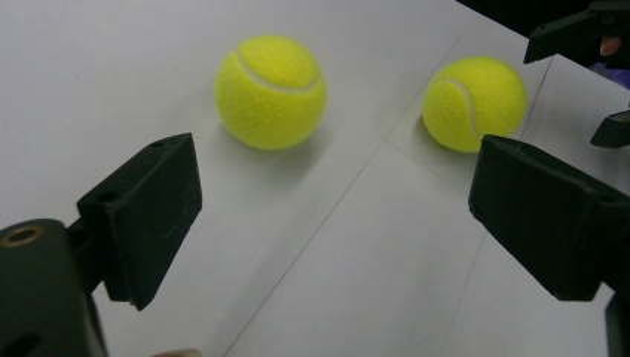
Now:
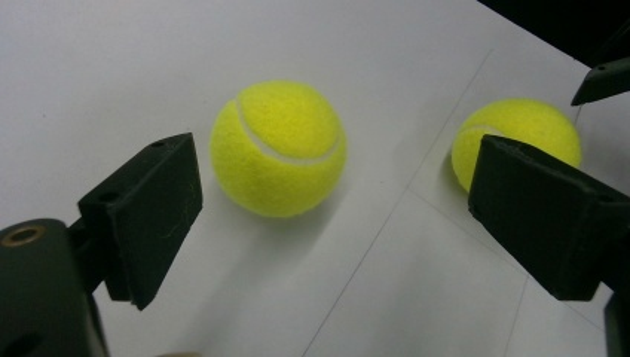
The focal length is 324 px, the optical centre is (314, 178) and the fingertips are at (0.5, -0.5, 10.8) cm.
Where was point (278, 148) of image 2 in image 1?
[268, 78]
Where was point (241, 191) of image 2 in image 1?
[239, 118]
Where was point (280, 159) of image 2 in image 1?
[270, 87]
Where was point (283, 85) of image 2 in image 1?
[273, 36]
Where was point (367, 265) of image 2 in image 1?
[349, 196]
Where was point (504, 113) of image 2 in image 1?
[464, 67]
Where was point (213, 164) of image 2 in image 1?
[216, 101]
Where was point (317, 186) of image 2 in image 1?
[301, 113]
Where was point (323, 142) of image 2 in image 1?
[305, 76]
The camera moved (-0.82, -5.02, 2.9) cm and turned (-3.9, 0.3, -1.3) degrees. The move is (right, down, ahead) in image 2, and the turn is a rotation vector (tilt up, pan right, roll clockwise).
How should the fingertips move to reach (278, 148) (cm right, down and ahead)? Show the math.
Same point in image 1: (268, 78)
Lens distortion: small
Without the rotation = (268, 78) rotated by (3.9, -0.3, 1.3) degrees = (268, 52)
Parallax in y = 52 - 148 = -96 px
Pixels from centre = 52 - 178 = -126 px
Depth = (focal length · move down - pixels from centre · move ahead) / parallax = (324 · (-5.02) - (-126) · 2.9) / (-96) = (-1626.48 - (-365.4)) / (-96) = -1261.08 / (-96) = 13.1 cm
Right of the camera = (x - centre x) · depth / focal length = (278 - 314) · 13.1 / 324 = -1.5 cm
Down from the camera = (y - centre y) · depth / focal length = (148 - 178) · 13.1 / 324 = -1.2 cm
From the fingertips = (right, down, depth) - fingertips = (-1.5, -1.2, 13.1) - (0.5, -0.5, 10.8) = (-2.0, -0.7, 2.3) cm
Would closing now pinch that exact spot? no
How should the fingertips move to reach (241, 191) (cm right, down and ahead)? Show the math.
Same point in image 1: (239, 118)
Lens distortion: small
Without the rotation = (239, 118) rotated by (3.9, -0.3, 1.3) degrees = (238, 93)
Parallax in y = 93 - 191 = -98 px
Pixels from centre = 93 - 178 = -85 px
Depth = (focal length · move down - pixels from centre · move ahead) / parallax = (324 · (-5.02) - (-85) · 2.9) / (-98) = (-1626.48 - (-246.5)) / (-98) = -1379.98 / (-98) = 14.1 cm
Right of the camera = (x - centre x) · depth / focal length = (241 - 314) · 14.1 / 324 = -3.2 cm
Down from the camera = (y - centre y) · depth / focal length = (191 - 178) · 14.1 / 324 = 0.6 cm
From the fingertips = (right, down, depth) - fingertips = (-3.2, 0.6, 14.1) - (0.5, -0.5, 10.8) = (-3.7, 1.1, 3.3) cm
Would closing now pinch that exact spot? no
